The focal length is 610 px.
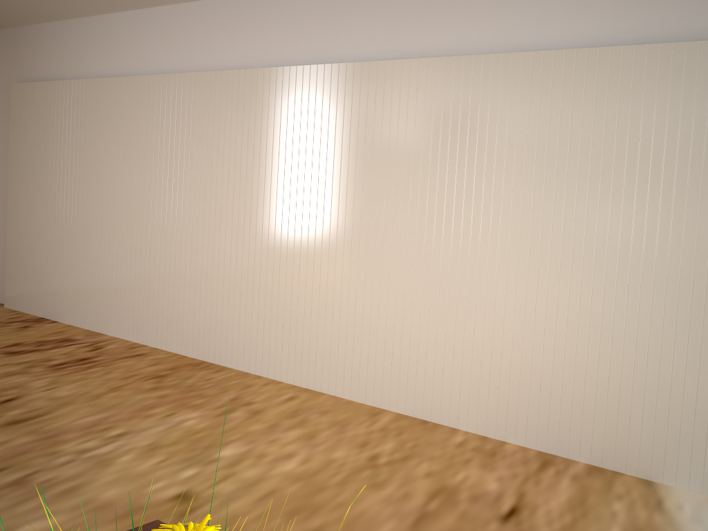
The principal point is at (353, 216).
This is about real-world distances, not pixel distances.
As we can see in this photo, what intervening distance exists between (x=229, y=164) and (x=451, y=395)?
6.56 ft

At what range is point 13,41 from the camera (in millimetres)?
5353

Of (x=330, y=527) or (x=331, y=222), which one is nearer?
(x=330, y=527)

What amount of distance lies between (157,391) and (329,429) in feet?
3.54

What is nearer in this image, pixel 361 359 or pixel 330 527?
pixel 330 527

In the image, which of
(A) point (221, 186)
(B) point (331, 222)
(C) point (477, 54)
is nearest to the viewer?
(C) point (477, 54)

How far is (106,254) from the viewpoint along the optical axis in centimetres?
465

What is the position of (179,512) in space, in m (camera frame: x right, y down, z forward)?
(-0.65, 1.10, 2.26)

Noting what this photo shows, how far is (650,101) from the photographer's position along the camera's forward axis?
107 inches

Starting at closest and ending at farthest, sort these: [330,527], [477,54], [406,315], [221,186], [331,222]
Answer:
[330,527] → [477,54] → [406,315] → [331,222] → [221,186]

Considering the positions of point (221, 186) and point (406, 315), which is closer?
point (406, 315)

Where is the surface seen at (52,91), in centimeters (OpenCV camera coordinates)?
(-244, -101, 496)

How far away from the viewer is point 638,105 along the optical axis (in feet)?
9.01

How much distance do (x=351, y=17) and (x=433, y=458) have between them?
8.01 feet

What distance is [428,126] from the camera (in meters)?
3.27

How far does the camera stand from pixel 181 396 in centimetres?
345

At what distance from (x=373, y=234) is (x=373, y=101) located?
29.6 inches

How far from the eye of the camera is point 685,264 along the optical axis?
2660 mm

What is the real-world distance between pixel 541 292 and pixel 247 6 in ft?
8.47

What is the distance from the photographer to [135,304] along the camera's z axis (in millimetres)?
4489

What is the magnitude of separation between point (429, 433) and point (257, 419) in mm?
894

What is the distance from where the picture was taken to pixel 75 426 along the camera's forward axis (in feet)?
9.72

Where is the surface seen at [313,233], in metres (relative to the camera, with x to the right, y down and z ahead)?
(-0.24, 0.10, 3.66)
